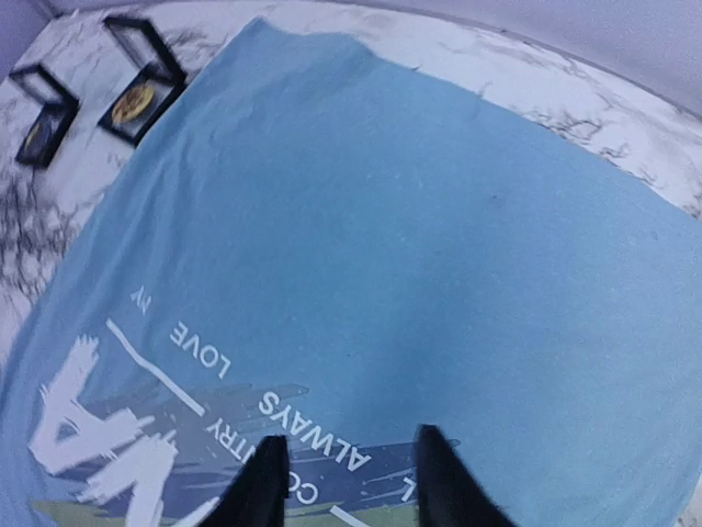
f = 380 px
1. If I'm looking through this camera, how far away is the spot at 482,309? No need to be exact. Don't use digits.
One hundred ninety-six millimetres
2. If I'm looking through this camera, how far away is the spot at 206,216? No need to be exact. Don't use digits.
Two hundred thirty-eight millimetres
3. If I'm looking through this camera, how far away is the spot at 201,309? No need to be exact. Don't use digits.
Two hundred nineteen millimetres
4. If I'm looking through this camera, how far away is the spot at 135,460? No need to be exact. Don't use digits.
One hundred ninety-four millimetres
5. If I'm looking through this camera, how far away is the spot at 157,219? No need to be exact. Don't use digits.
Two hundred forty-four millimetres
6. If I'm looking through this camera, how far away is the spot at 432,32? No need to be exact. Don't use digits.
Two hundred sixty-six millimetres
